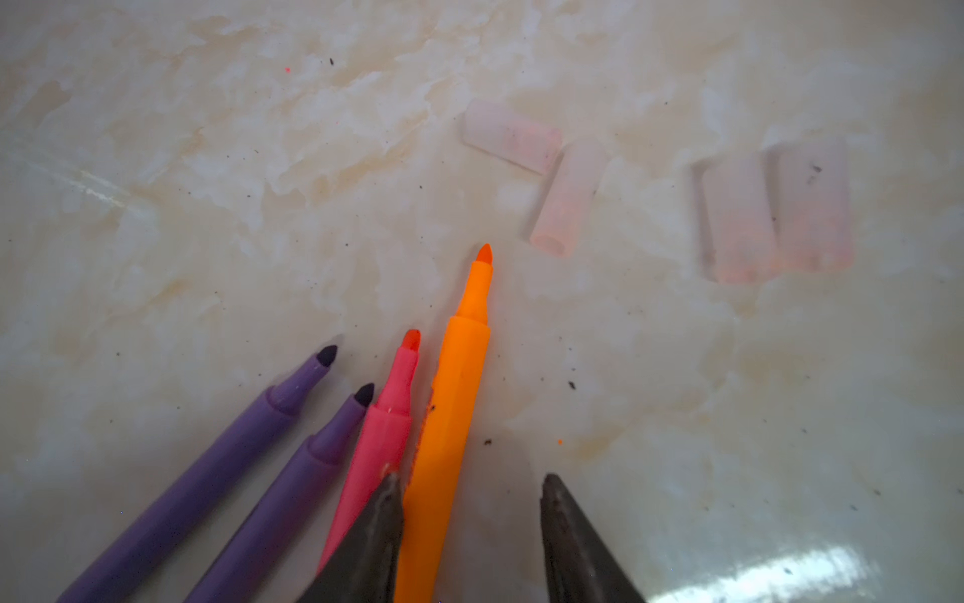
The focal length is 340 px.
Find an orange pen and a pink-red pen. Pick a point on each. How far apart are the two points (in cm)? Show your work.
Orange pen: pixel (453, 407), depth ≈ 10.1 cm
Pink-red pen: pixel (381, 443), depth ≈ 10.4 cm
Offset across the image ≈ 2.5 cm
Depth offset = 10.4 - 10.1 = 0.3 cm
Straight-line distance = √(offset across the image² + depth offset²) = √(2.5² + 0.3²) = 2.5 cm
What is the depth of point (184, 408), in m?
0.135
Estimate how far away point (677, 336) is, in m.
0.108
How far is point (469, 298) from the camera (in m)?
0.114
